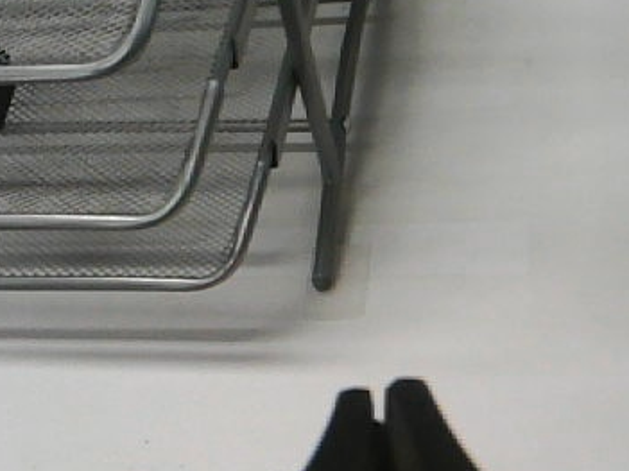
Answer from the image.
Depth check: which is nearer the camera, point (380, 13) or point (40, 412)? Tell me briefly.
Between point (380, 13) and point (40, 412), the one more in the foreground is point (40, 412).

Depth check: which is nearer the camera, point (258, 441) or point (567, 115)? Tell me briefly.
Between point (258, 441) and point (567, 115), the one more in the foreground is point (258, 441).

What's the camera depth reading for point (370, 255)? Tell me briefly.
In this image, the depth of point (370, 255) is roughly 42.7 centimeters.

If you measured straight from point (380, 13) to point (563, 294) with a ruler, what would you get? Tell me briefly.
The direct distance between point (380, 13) and point (563, 294) works out to 22.0 centimeters.

